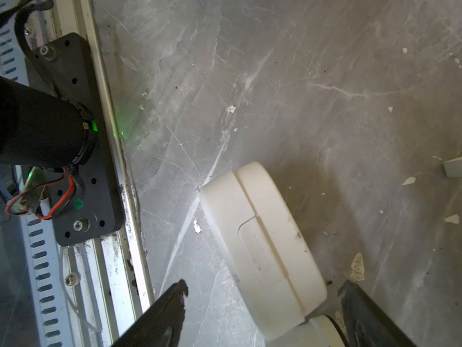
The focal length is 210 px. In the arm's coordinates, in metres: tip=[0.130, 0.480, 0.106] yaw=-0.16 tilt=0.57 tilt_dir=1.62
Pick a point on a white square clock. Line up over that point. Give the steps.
White square clock: at (262, 240)
Spot straight below the gripper: (265, 279)
Error right in the image ≈ -0.002 m
Error up in the image ≈ 0.020 m
Image right, in the arm's axes = (cos(yaw), sin(yaw)) = (cos(-0.16), sin(-0.16)) = (0.987, -0.159)
Image up, in the arm's axes = (-sin(yaw), cos(yaw)) = (0.159, 0.987)
Move = error right × image right + error up × image up = -0.002 × (0.987, -0.159) + 0.020 × (0.159, 0.987) = (0.001, 0.020) m
Target = tip + move = (0.130, 0.480) + (0.001, 0.020) = (0.131, 0.500) m
Length of the move = √(0.001² + 0.020²) = 0.02002 m
Lined up before moving (within 0.02 m)? 0.02002 ≥ 0.02, so no
